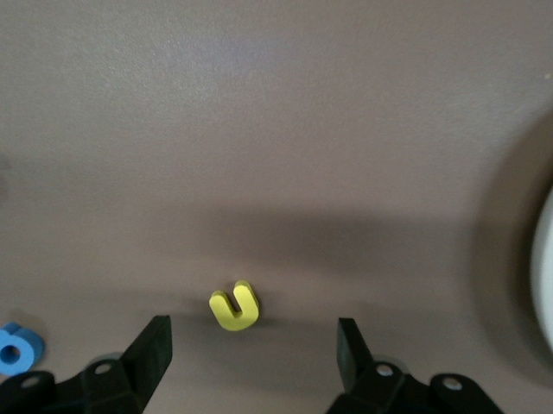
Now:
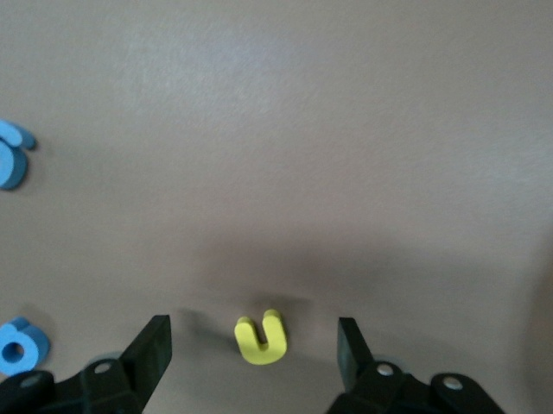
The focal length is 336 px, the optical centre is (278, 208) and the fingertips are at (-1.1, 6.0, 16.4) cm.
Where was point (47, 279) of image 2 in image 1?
[29, 285]
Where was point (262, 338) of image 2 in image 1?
[236, 307]
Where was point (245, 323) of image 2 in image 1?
[219, 295]
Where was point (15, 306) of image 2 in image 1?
[3, 312]
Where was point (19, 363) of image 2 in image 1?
[17, 364]
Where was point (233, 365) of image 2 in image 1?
[213, 333]
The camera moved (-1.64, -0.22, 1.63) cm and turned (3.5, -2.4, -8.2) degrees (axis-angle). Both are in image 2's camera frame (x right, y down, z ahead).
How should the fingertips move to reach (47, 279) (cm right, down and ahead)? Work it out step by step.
Same point in image 1: (29, 285)
Lens distortion: small
Corrected for the turn = (29, 285) rotated by (-3.5, 2.4, 8.2) degrees = (38, 269)
Shift in y = 269 - 279 = -10 px
Pixels from centre = 269 - 208 = 61 px
Depth = (focal length * move down - pixels from centre * move ahead) / shift = (336 * (-0.22) - 61 * 1.63) / (-10) = (-73.92 - 99.43) / (-10) = -173.35 / (-10) = 17.3 cm
Right of the camera: about -12.1 cm
Down from the camera: about 3.7 cm
Offset = (right, down, depth) - fingertips = (-12.1, 3.7, 17.3) - (-1.1, 6.0, 16.4) = (-11.0, -2.3, 0.9) cm
Between the fingers? no
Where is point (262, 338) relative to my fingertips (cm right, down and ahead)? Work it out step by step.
Same point in image 1: (236, 307)
Lens distortion: small
Corrected for the turn = (236, 307) rotated by (-3.5, 2.4, 8.2) degrees = (234, 323)
Shift in x = 234 - 262 = -28 px
Pixels from centre = 234 - 278 = -44 px
Depth = (focal length * move right - pixels from centre * move ahead) / shift = (336 * (-1.64) - (-44) * 1.63) / (-28) = (-551.04 - (-71.72)) / (-28) = -479.32 / (-28) = 17.1 cm
Right of the camera = (x - centre x) * depth / focal length = (262 - 278) * 17.1 / 336 = -0.8 cm
Down from the camera = (y - centre y) * depth / focal length = (338 - 208) * 17.1 / 336 = 6.6 cm
Offset = (right, down, depth) - fingertips = (-0.8, 6.6, 17.1) - (-1.1, 6.0, 16.4) = (0.3, 0.6, 0.7) cm
Between the fingers? maybe
